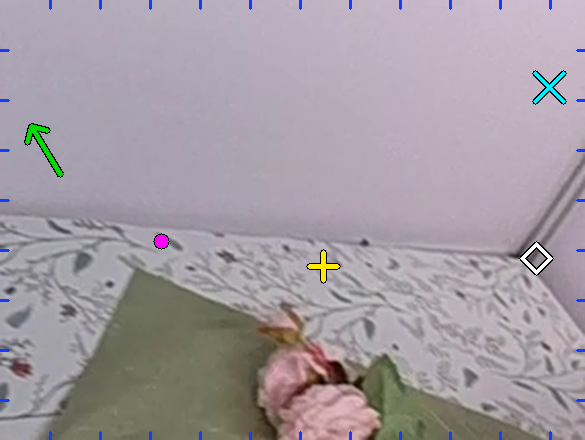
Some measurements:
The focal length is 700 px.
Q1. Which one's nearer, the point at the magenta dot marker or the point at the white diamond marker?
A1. The point at the magenta dot marker

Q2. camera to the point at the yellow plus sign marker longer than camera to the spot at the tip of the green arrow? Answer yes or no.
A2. Yes

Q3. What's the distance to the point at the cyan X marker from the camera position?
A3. 79.6 centimetres

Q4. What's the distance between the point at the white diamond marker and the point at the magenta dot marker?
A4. 60.1 centimetres

